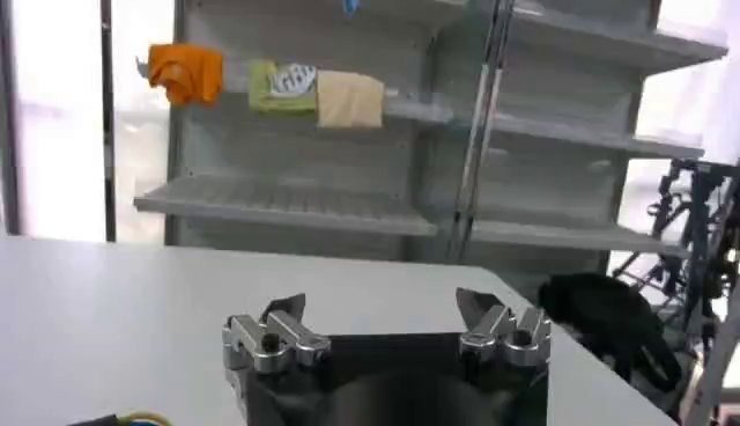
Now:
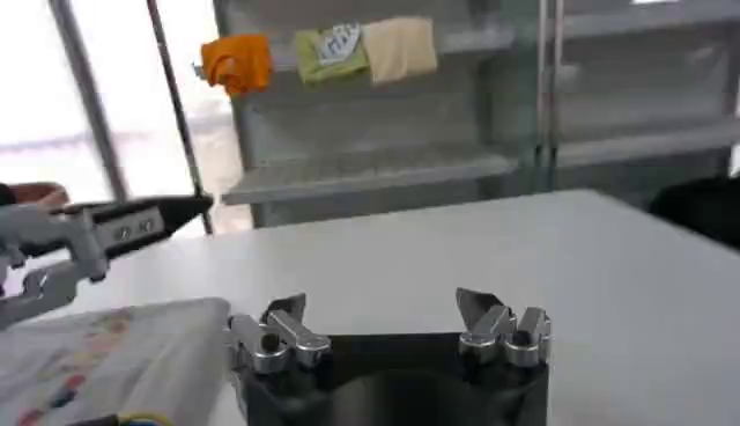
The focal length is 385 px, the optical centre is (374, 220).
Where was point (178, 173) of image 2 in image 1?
[89, 160]
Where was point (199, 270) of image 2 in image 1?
[88, 279]
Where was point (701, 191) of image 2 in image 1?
[583, 283]
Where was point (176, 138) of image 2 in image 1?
[96, 125]
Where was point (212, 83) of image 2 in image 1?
[153, 84]
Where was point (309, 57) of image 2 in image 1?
[261, 85]
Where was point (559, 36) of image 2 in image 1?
[489, 124]
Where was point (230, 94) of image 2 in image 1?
[171, 100]
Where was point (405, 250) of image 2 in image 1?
[313, 296]
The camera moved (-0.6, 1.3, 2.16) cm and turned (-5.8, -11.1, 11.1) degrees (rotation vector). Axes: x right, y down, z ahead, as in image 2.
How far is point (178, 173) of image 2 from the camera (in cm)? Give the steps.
Match in image 1: (89, 160)
Lens distortion: small
Without the rotation = (89, 160) rotated by (5.8, 11.1, -11.1) degrees = (179, 173)
Parallax in x = 179 - 178 = 1 px, too small to triangulate
Estimated depth: about 174.1 cm
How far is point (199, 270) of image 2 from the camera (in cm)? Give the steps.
Match in image 1: (88, 279)
Lens distortion: small
Without the rotation = (88, 279) rotated by (5.8, 11.1, -11.1) degrees = (204, 276)
Parallax in y = 276 - 270 = 6 px, too small to triangulate
Estimated depth: about 50.2 cm
